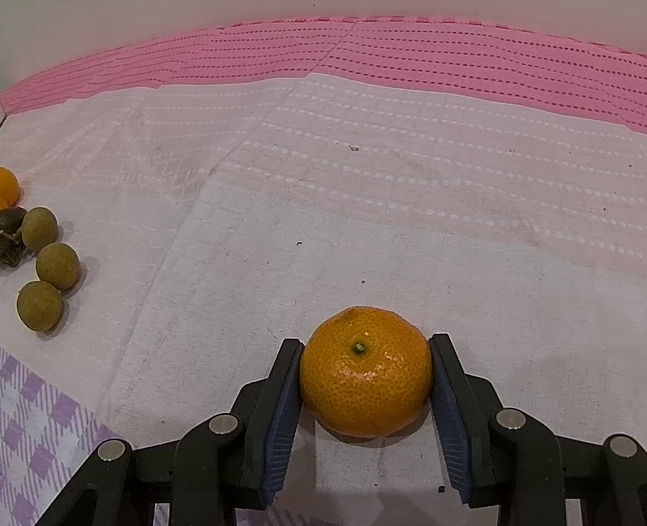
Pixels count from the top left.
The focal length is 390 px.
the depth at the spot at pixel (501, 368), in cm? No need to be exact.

~12 centimeters

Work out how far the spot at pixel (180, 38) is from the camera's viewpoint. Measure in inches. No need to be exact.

~15 inches

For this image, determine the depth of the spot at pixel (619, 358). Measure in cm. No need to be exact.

~11 centimeters

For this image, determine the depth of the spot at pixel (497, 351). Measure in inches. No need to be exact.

~5 inches

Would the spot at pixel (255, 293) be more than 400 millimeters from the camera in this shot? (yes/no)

No

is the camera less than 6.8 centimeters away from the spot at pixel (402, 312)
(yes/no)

No

